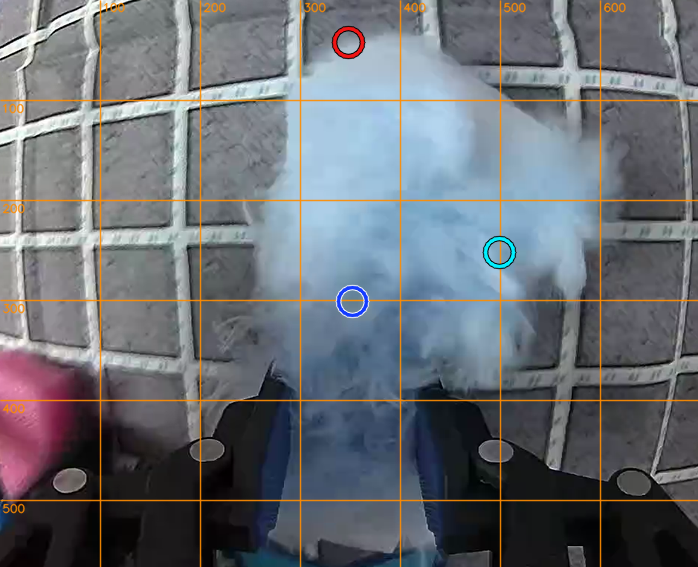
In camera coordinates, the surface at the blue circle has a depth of 10.7 centimetres.
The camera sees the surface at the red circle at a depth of 11.3 centimetres.
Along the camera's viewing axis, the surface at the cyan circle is 10.4 centimetres out.
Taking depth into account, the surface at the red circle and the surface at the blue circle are 7.0 centimetres apart.
